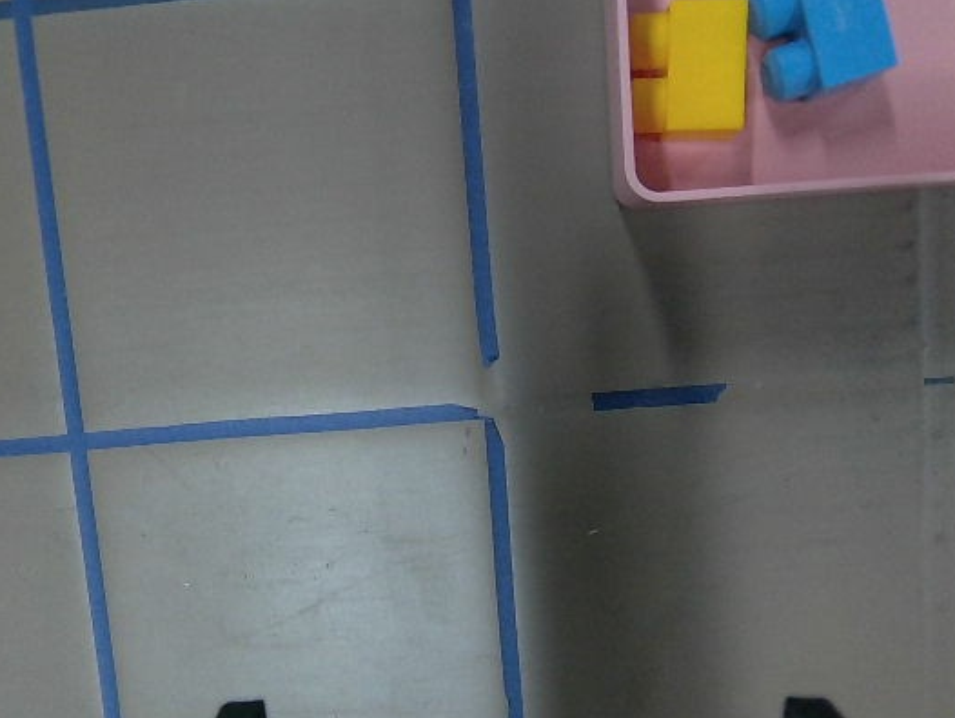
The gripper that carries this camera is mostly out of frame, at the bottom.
What advance is still needed to bring the fingertips level with the yellow block, in millimeters? Roughly 283 millimetres.
Tell me whether the yellow block sits left of the fingers. (yes/no) No.
